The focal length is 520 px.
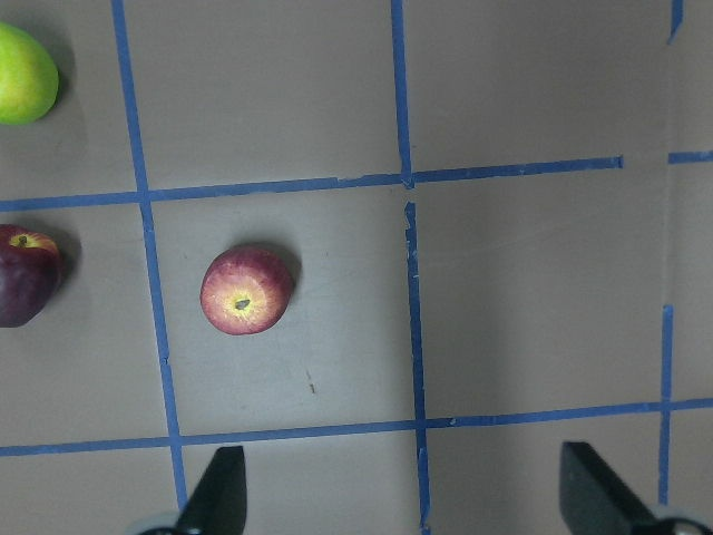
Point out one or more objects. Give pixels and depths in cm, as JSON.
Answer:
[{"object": "dark maroon apple", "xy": [25, 275], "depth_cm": 42.2}, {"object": "red speckled apple", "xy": [247, 290], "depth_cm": 41.6}, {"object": "lime green apple", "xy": [22, 74], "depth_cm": 40.2}]

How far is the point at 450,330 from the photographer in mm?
489

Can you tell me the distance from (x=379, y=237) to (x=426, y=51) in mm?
167

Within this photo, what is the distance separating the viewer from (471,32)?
44.6 cm

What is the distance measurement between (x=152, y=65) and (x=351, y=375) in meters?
0.332

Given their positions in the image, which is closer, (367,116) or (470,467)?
(367,116)

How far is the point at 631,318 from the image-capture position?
19.21 inches

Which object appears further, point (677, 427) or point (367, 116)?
point (677, 427)

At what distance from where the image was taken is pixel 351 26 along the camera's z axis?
1.459ft

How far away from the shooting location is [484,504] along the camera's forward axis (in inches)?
20.38

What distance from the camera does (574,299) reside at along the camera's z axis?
0.485 meters

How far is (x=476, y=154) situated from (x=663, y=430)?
0.328m

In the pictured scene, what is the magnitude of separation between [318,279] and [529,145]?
22.6cm

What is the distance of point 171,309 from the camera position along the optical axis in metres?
0.485

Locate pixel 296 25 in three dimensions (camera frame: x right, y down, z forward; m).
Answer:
(-0.054, -0.210, 0.444)

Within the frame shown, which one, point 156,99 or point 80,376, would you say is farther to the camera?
point 80,376

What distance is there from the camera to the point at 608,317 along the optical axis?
0.488m

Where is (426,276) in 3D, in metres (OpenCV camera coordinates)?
(0.062, 0.007, 0.481)
